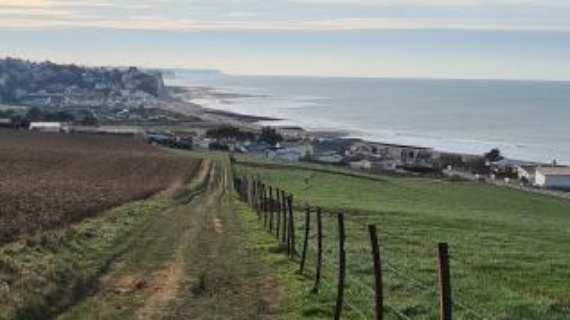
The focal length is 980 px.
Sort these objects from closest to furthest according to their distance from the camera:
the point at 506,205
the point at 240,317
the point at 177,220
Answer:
the point at 240,317
the point at 177,220
the point at 506,205

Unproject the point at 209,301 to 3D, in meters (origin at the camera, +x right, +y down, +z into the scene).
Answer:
(-1.50, 2.80, 19.38)

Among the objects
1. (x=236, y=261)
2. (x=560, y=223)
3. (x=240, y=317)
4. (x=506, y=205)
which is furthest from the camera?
(x=506, y=205)

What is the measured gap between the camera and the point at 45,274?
21308mm

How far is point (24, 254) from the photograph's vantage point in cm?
2396

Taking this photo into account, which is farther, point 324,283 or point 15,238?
point 15,238

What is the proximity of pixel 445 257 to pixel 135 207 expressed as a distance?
33.5 meters

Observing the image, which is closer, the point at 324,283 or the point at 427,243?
the point at 324,283

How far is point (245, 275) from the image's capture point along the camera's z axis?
23012mm

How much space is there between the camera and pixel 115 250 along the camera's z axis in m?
28.0

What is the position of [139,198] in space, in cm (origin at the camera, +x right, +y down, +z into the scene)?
(-749, 199, 4993)

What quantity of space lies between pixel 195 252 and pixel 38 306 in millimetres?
9264

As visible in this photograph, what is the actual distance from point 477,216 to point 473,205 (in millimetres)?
16391

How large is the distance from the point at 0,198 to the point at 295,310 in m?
27.4

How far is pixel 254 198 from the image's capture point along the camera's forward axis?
160 ft

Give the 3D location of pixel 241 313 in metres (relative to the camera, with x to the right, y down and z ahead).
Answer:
(-0.80, 2.84, 18.11)

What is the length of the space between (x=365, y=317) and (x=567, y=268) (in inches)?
372

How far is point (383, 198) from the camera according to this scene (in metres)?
63.6

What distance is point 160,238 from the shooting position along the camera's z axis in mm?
31584

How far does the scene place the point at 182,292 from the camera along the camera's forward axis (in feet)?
66.9

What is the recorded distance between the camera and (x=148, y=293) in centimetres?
2024

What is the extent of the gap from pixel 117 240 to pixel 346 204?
24892 mm

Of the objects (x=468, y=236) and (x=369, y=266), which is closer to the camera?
(x=369, y=266)
